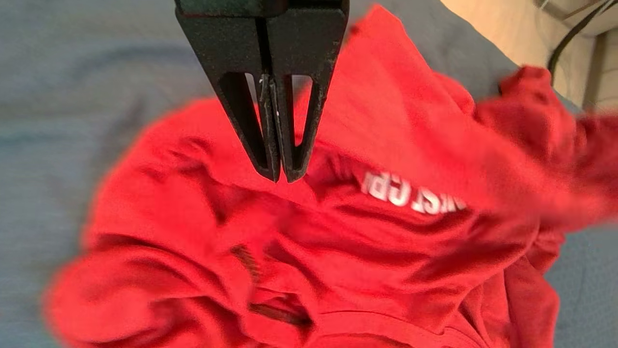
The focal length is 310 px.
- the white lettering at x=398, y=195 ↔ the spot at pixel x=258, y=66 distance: 0.127 meters
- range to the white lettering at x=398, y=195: 0.181 meters
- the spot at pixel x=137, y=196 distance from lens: 0.146 meters
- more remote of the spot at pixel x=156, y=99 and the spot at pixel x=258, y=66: the spot at pixel x=156, y=99
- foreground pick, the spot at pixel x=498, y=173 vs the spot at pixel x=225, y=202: the spot at pixel x=225, y=202
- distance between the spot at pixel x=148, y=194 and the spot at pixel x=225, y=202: 0.037 meters
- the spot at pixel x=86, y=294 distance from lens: 0.132 meters
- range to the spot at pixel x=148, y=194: 0.148 meters
